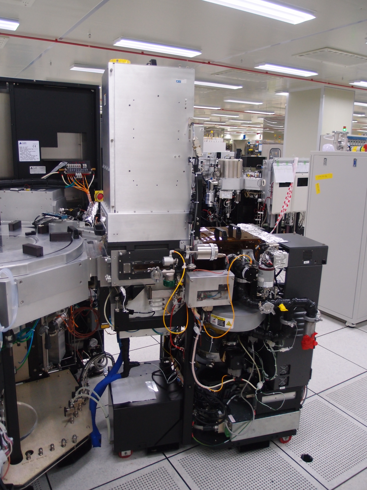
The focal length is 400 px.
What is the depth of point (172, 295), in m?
1.86
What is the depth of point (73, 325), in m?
2.14
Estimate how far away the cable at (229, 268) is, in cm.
190.8
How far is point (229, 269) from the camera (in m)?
1.84
